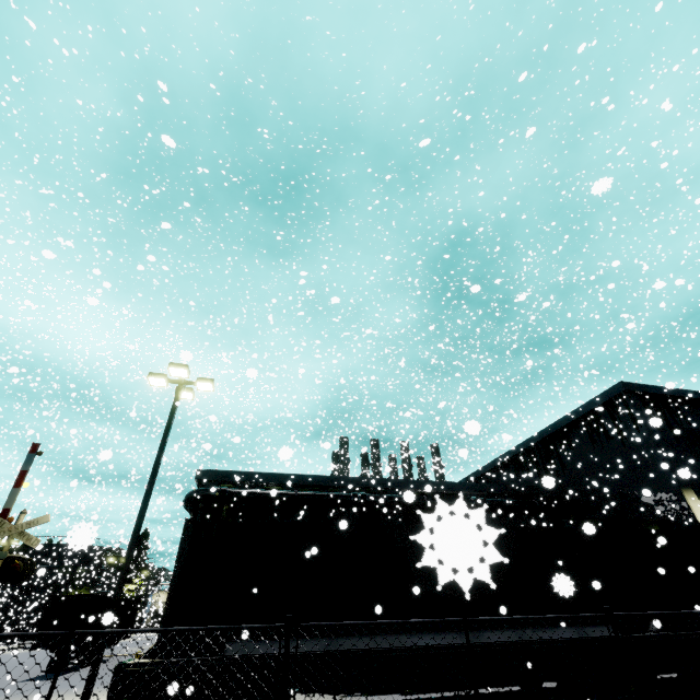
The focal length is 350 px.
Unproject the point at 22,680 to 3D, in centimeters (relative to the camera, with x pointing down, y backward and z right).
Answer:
(1709, -1808, -1692)

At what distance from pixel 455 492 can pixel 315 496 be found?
12040 millimetres

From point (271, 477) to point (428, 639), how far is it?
763 inches

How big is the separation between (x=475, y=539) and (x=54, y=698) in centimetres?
1965

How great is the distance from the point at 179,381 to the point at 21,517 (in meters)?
6.49

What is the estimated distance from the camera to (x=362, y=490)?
90.8 ft

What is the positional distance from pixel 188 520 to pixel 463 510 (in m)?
9.97

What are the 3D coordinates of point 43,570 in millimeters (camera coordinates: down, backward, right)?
(4523, -7184, -6297)

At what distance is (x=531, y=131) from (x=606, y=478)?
31.1 meters

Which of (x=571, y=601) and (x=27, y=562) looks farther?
(x=27, y=562)

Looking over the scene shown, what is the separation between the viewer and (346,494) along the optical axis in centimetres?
2592

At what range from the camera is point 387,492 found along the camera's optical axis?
2806 cm

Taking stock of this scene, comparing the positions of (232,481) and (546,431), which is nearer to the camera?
(232,481)

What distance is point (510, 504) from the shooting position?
28.5m

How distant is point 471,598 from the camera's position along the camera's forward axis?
915 centimetres

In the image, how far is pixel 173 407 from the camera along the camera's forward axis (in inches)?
527

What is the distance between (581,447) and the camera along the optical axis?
30.3 m

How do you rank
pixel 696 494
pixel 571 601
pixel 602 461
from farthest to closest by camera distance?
pixel 602 461 > pixel 696 494 > pixel 571 601

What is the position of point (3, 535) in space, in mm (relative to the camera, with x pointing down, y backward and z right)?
(5980, -11289, -11166)

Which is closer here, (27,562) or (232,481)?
(27,562)

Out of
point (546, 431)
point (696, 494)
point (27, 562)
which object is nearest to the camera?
point (27, 562)

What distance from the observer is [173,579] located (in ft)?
26.1

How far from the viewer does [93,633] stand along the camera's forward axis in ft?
11.1
